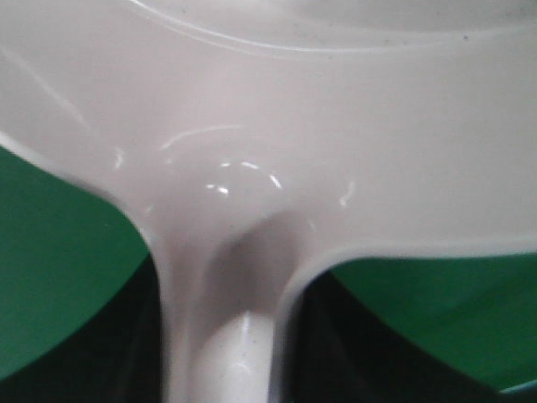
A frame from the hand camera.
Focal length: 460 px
> How far must the end effector travel sideways and vertically to aim directly at the handle at column 223, row 348 (centimeters)? Digits only. Use signs: + is right and up.
[-0.1, -0.6]
